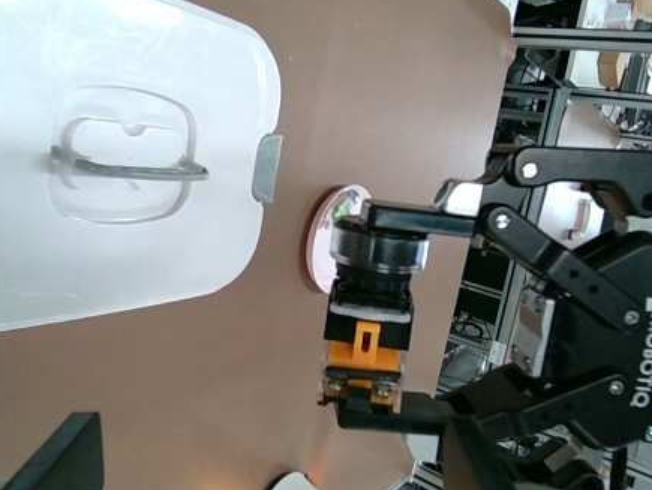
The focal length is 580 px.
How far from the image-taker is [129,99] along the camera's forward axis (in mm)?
402

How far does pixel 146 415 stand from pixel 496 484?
657mm

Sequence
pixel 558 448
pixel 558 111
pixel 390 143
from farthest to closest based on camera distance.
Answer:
pixel 558 111 > pixel 390 143 > pixel 558 448

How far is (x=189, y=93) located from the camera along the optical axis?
0.445 metres

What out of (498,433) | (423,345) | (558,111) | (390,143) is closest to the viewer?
(498,433)

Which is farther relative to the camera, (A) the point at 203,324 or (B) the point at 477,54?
(B) the point at 477,54

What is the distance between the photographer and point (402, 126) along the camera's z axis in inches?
41.69

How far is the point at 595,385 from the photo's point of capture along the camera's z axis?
8.70 inches

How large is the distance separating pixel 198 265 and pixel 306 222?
0.392 m

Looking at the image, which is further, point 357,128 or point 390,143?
point 390,143

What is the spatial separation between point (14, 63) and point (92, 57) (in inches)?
2.06

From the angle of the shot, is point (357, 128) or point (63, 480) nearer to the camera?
point (63, 480)

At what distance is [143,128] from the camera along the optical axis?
1.370ft

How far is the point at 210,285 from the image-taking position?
52.1cm

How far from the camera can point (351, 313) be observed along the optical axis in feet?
0.684

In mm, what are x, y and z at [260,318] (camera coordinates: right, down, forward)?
(-96, 106, 843)

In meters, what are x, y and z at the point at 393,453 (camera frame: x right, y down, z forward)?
(0.161, 0.500, 1.415)

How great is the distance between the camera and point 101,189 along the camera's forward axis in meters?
0.401

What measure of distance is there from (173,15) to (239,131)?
0.115m

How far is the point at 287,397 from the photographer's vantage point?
3.149ft

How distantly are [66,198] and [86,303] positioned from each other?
0.082 meters

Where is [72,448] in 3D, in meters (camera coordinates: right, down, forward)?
(-0.058, 0.047, 0.132)

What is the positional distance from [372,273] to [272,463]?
0.843m
